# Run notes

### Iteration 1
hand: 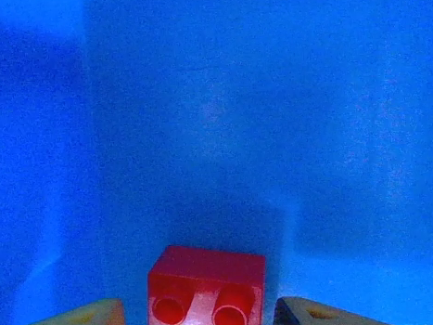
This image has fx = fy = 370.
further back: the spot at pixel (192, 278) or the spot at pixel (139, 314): spot at pixel (139, 314)

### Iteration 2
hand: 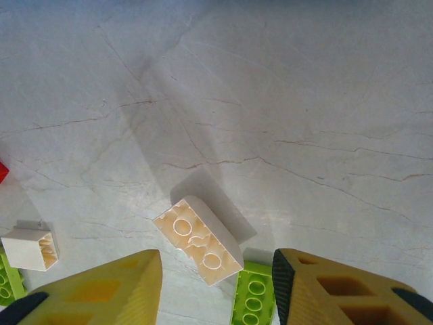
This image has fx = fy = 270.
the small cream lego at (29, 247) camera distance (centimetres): 22.8
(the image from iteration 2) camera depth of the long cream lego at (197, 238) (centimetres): 18.3
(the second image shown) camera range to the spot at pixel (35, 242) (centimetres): 22.5
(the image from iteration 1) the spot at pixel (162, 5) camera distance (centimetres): 10.1
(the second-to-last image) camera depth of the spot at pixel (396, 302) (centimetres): 10.7
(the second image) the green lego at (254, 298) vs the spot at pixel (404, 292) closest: spot at pixel (404, 292)
